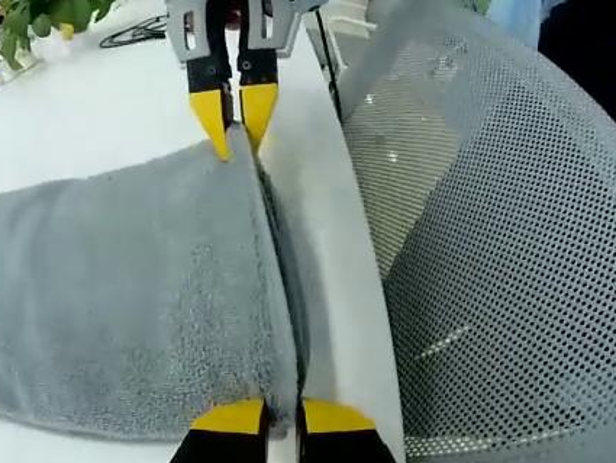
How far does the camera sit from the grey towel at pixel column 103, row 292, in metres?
0.134 metres
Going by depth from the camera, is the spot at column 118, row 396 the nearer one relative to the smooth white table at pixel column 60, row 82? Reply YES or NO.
YES
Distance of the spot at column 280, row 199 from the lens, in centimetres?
22.8 centimetres
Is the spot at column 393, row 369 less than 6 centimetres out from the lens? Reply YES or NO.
NO
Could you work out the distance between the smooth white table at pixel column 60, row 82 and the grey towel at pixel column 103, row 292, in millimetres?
526 millimetres
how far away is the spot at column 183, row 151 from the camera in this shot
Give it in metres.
0.194 metres
